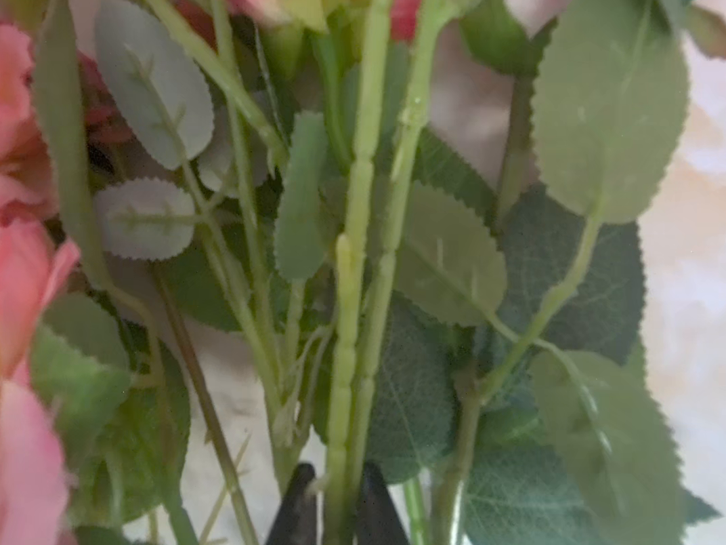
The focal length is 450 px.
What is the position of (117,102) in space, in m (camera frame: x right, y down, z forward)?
(-0.057, -0.037, 0.099)

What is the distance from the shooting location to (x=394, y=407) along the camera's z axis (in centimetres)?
11.5

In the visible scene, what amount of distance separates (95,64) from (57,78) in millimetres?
20

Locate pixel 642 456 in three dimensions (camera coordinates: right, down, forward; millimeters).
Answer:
(49, 30, 88)

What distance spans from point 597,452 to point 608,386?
0.011 metres

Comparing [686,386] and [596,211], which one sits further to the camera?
[686,386]

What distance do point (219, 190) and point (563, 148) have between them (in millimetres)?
73

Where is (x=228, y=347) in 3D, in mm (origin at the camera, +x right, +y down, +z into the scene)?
(-42, 21, 140)

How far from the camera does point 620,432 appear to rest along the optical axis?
8.8cm

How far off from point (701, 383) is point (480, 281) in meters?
0.068

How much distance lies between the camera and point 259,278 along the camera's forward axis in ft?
0.346

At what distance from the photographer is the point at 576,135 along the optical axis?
81 mm

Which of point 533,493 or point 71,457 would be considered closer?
point 71,457

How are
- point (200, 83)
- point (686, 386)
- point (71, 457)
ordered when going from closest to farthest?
point (71, 457), point (200, 83), point (686, 386)

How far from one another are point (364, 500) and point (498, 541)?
5.3 centimetres

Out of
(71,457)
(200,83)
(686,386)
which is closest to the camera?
(71,457)

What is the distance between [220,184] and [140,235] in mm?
21

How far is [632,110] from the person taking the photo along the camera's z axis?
3.21 inches

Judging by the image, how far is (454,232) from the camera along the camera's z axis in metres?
0.100

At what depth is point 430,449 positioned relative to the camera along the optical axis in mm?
117

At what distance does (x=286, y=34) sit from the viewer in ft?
0.332

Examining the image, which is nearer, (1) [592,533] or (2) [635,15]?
(2) [635,15]

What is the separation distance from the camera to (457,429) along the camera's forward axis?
0.117 metres
